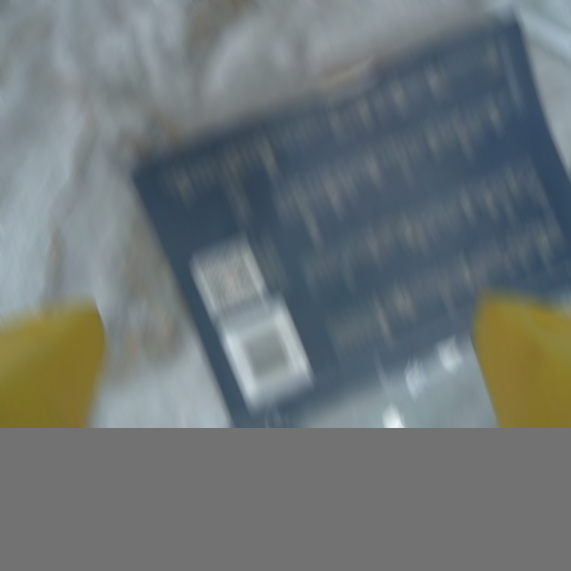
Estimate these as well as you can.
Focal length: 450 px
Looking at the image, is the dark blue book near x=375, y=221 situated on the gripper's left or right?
right
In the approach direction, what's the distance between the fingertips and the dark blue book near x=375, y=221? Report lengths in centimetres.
9.8
